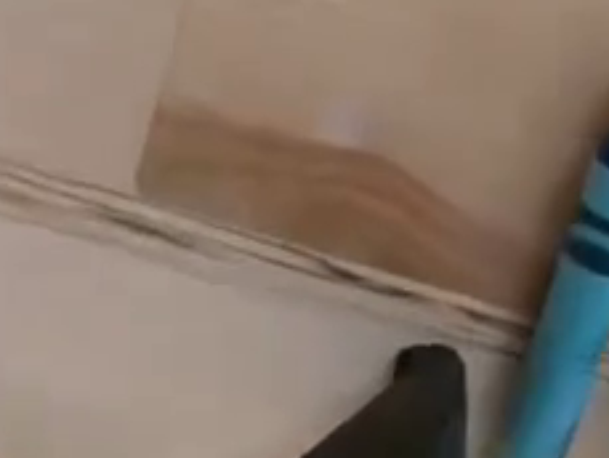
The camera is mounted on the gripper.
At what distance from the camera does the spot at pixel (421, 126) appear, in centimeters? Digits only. 8.9
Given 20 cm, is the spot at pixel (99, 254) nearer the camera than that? yep
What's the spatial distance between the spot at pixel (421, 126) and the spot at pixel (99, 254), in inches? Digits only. 1.5
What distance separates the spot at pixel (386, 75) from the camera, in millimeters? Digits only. 86
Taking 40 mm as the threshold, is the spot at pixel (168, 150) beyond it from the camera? yep
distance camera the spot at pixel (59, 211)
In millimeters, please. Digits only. 97
